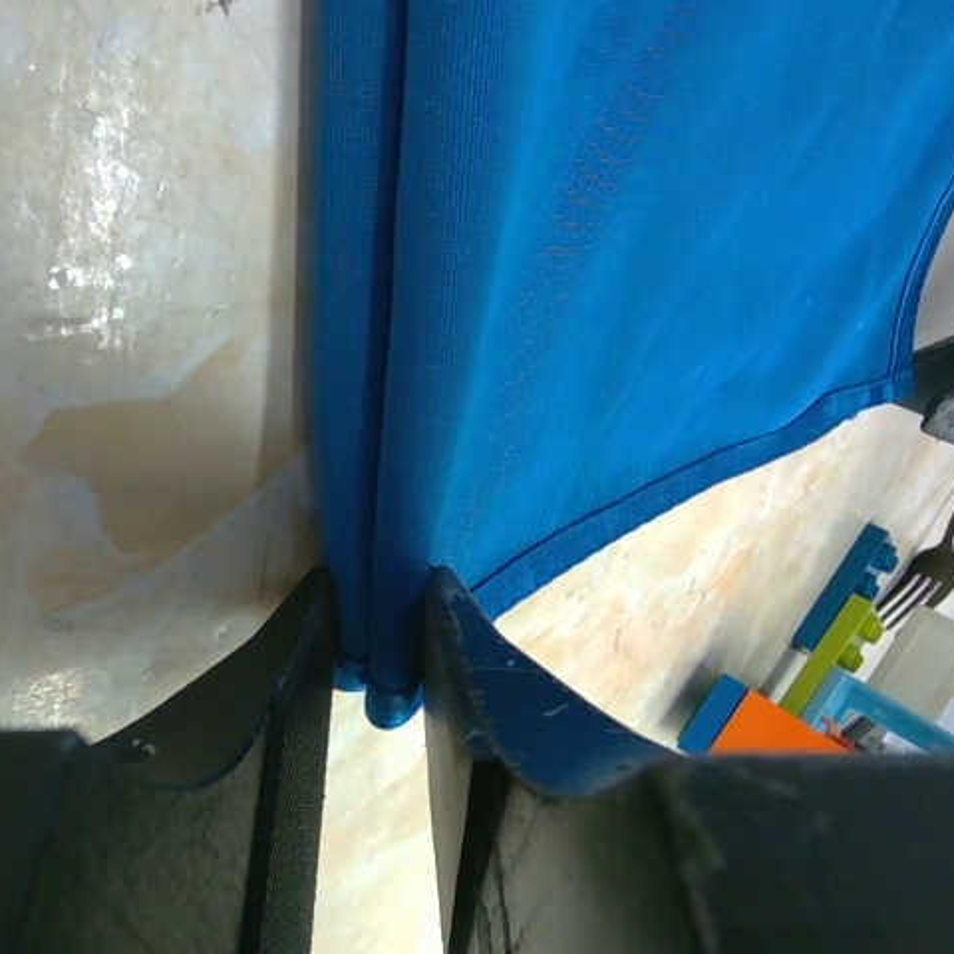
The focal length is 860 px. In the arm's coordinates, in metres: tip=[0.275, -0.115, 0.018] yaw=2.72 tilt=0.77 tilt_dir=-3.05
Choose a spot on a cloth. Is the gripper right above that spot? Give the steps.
Cloth: at (638, 183)
Going straight down, the gripper lands at: (376, 588)
Offset right in the picture ~ 0.067 m
Offset up in the picture ~ 0.060 m
Picture right, in the arm's axes = (cos(yaw), sin(yaw)) = (cos(2.72), sin(2.72)) = (-0.912, 0.409)
Picture up, in the arm's axes = (-sin(yaw), cos(yaw)) = (-0.409, -0.912)
Move = offset right * picture right + offset up * picture up = 0.067 * (-0.912, 0.409) + 0.060 * (-0.409, -0.912) = (-0.086, -0.027) m
Goal = tip + move = (0.275, -0.115) + (-0.086, -0.027) = (0.189, -0.142) m
Distance to move = sqrt((-0.086)**2 + (-0.027)**2) = 0.090 m
Lined up (within 0.02 m)? 0.090 >= 0.02, so no
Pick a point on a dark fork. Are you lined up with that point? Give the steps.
Dark fork: at (927, 581)
Going straight down, the gripper lands at: (376, 588)
Offset right in the picture ~ 0.402 m
Offset up in the picture ~ -0.193 m
Picture right, in the arm's axes = (cos(yaw), sin(yaw)) = (cos(2.72), sin(2.72)) = (-0.912, 0.409)
Picture up, in the arm's axes = (-sin(yaw), cos(yaw)) = (-0.409, -0.912)
Move = offset right * picture right + offset up * picture up = 0.402 * (-0.912, 0.409) + (-0.193) * (-0.409, -0.912) = (-0.288, 0.340) m
Goal = tip + move = (0.275, -0.115) + (-0.288, 0.340) = (-0.013, 0.225) m
Distance to move = sqrt((-0.288)**2 + 0.340**2) = 0.446 m
Lined up (within 0.02 m)? 0.446 >= 0.02, so no
